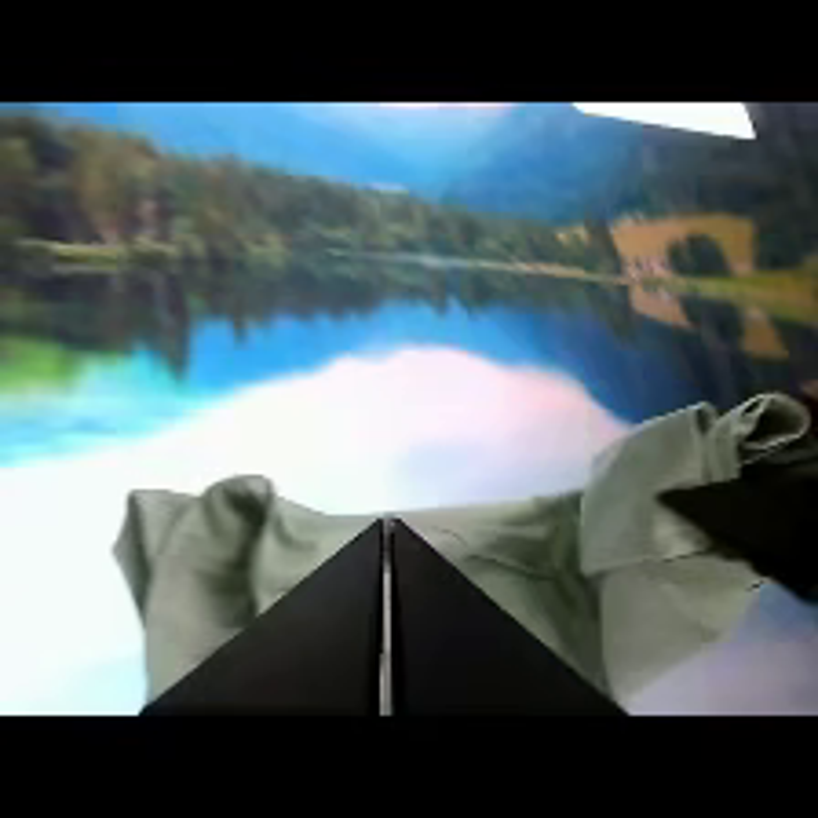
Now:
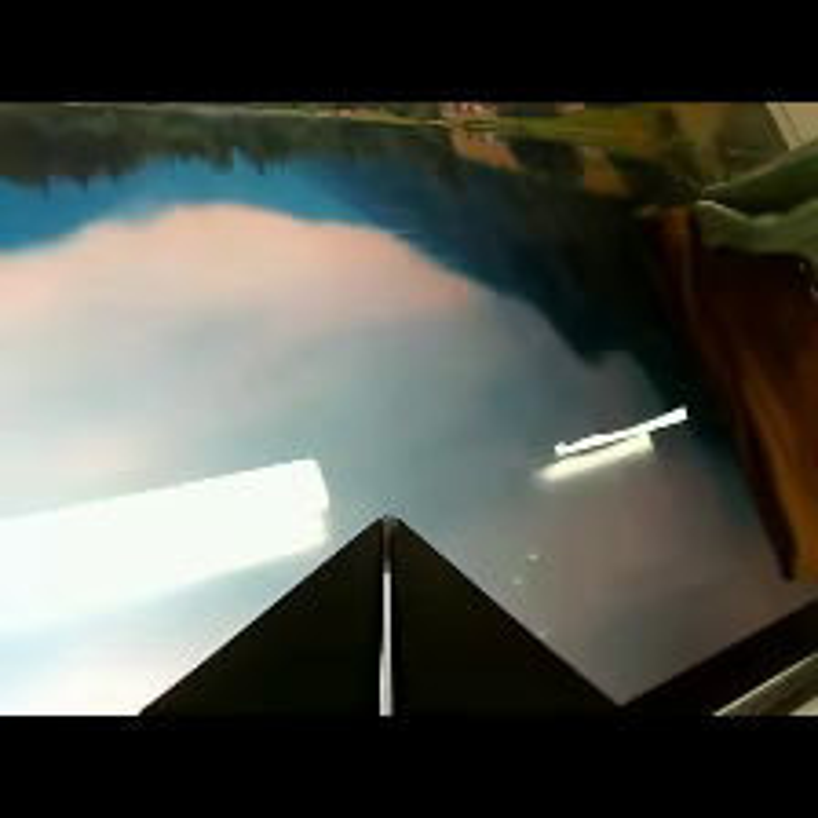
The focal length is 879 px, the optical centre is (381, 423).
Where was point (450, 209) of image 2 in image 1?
[621, 361]
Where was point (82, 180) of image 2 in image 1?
[335, 315]
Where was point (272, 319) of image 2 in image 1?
[461, 445]
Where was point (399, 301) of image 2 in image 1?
[566, 439]
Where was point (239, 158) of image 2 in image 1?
[454, 304]
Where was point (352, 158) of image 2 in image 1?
[544, 309]
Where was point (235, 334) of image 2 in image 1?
[431, 454]
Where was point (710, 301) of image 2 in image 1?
out of view
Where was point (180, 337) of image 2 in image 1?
[389, 453]
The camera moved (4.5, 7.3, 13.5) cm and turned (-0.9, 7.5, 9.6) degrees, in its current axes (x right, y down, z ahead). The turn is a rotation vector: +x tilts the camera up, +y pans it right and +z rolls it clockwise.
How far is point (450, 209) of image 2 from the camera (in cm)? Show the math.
Match in image 1: (621, 361)
Lens distortion: small
Without the rotation = (621, 361) rotated by (0.9, -7.5, -9.6) degrees = (487, 320)
Shift in y = 320 - 209 = 111 px
Pixels from centre = 320 - 423 = -103 px
Depth = (focal length · move down - pixels from centre · move ahead) / shift = (879 · 7.3 - (-103) · 13.5) / 111 = (6416.7 - (-1390.5)) / 111 = 7807.2 / 111 = 70.3 cm
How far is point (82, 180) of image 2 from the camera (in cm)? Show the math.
Match in image 1: (335, 315)
Lens distortion: small
Without the rotation = (335, 315) rotated by (0.9, -7.5, -9.6) degrees = (199, 318)
Shift in y = 318 - 180 = 138 px
Pixels from centre = 318 - 423 = -105 px
Depth = (focal length · move down - pixels from centre · move ahead) / shift = (879 · 7.3 - (-105) · 13.5) / 138 = (6416.7 - (-1417.5)) / 138 = 7834.2 / 138 = 56.8 cm
